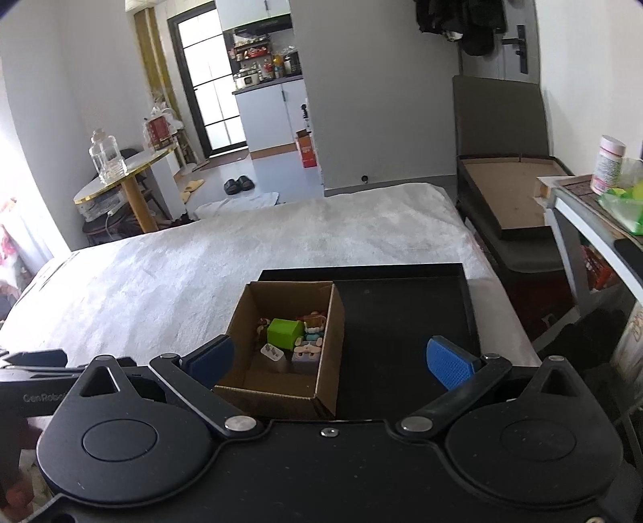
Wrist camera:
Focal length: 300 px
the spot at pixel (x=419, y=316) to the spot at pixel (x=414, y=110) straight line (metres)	1.40
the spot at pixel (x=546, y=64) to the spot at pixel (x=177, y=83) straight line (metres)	3.26
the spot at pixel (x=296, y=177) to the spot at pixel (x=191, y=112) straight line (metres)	1.70
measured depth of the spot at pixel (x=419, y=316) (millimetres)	478
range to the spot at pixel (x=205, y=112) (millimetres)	2770
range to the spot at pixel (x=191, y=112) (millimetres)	2712
